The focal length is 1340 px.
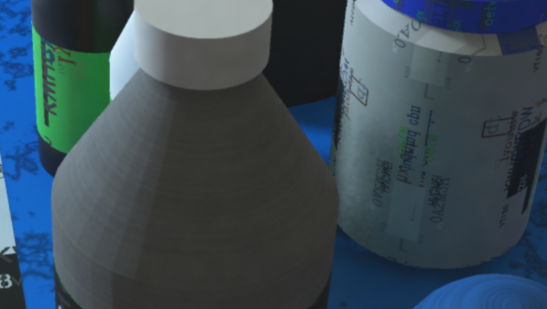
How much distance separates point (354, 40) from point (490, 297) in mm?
111

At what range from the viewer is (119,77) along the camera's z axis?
0.42 meters

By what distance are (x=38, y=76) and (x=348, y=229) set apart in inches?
5.00

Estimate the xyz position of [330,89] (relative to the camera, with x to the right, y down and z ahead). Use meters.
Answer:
(0.024, -0.028, 0.567)

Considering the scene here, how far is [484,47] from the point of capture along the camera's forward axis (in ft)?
1.39

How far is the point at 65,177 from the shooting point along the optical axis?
313 millimetres

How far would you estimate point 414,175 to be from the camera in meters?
0.46

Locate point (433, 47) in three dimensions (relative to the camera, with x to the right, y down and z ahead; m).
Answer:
(0.051, -0.034, 0.425)

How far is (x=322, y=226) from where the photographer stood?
310mm

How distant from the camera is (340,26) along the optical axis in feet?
1.80

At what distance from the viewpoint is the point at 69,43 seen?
18.58 inches

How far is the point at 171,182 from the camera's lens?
0.958ft

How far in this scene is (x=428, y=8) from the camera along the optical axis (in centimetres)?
42.1

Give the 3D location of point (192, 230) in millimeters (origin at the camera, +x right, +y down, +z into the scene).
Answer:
(-18, 17, 293)
